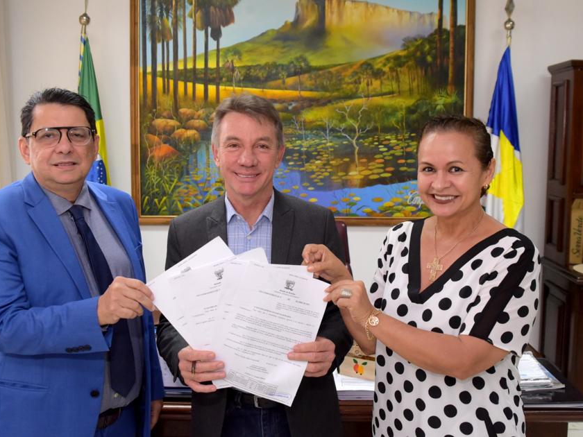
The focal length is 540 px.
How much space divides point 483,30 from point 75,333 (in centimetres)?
380

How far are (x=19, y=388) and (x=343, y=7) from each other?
11.5ft

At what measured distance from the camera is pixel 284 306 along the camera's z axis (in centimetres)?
143

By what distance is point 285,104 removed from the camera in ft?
13.7

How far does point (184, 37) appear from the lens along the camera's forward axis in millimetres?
4102

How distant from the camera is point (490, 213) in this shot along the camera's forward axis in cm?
401

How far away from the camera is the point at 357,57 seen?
4.14m

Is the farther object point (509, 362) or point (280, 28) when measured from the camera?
point (280, 28)

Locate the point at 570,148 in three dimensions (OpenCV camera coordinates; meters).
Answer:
(1.92, -0.48, 3.80)

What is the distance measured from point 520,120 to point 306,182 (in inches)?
67.2

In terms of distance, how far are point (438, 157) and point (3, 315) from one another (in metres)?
1.22

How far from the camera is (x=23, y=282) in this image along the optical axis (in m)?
1.44

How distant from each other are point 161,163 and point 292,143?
1.03 meters

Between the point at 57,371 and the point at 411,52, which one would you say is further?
the point at 411,52

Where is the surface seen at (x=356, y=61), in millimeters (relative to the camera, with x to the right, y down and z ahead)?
(492, -1195, 4146)

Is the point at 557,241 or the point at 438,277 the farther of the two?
the point at 557,241

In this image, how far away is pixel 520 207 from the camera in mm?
3983

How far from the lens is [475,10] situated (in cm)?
410

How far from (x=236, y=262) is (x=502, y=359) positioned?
74cm

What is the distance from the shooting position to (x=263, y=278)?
1.41m

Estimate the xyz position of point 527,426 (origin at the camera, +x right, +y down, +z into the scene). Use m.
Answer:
(0.82, 0.73, 1.92)
